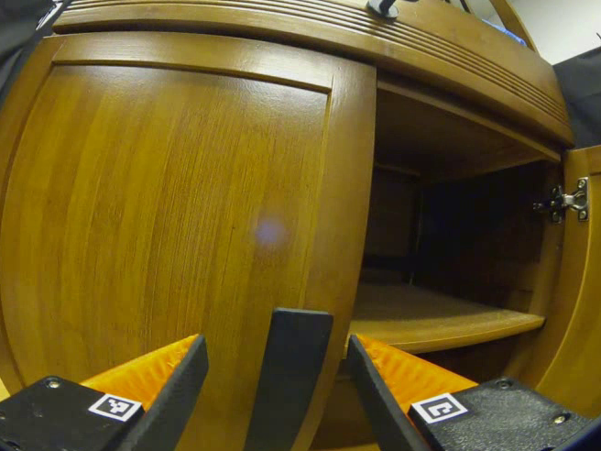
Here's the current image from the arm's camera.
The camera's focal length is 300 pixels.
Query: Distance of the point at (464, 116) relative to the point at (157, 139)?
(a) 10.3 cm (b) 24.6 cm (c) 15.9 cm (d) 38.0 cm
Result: b
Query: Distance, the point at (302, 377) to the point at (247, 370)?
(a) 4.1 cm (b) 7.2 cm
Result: a
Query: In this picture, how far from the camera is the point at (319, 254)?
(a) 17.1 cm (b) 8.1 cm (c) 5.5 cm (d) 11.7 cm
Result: a
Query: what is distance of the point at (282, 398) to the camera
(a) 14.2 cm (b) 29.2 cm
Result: a
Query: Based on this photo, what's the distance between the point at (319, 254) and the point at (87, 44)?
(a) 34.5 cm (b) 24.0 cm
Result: b
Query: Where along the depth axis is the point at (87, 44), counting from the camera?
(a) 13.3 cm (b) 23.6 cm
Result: a
